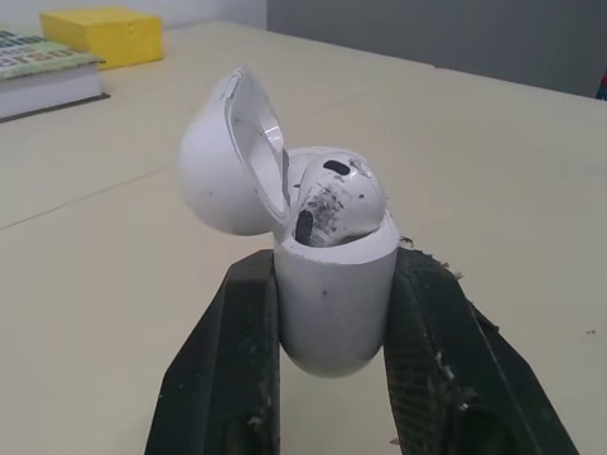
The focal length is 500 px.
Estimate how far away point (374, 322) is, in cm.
7.9
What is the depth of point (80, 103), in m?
0.456
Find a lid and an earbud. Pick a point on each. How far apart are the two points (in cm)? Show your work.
Lid: pixel (232, 157), depth ≈ 7.1 cm
Earbud: pixel (342, 199), depth ≈ 7.3 cm
Difference across the image ≈ 1.7 cm
Depth difference = 7.3 - 7.1 = 0.2 cm
Straight-line distance = sqrt(difference across the image^2 + depth difference^2) = sqrt(1.7^2 + 0.2^2) = 1.7 cm
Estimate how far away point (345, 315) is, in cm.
7.6
